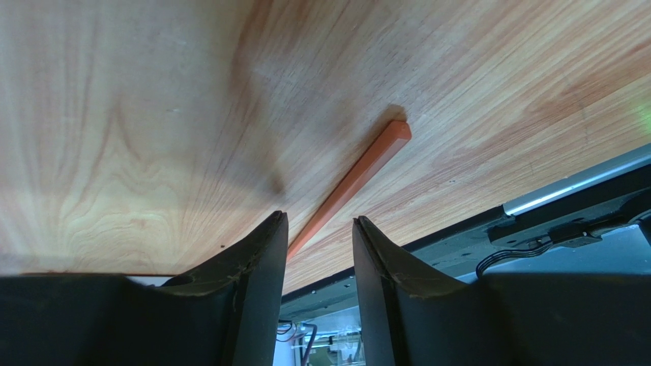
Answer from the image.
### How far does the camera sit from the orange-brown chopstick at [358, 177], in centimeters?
12.7 centimeters

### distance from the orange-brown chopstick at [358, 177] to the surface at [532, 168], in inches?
3.3 inches

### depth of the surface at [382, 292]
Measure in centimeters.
7.7 centimeters

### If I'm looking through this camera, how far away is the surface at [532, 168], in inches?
5.8 inches

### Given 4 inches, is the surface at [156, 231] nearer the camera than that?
no

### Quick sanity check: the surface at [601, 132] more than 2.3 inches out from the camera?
yes

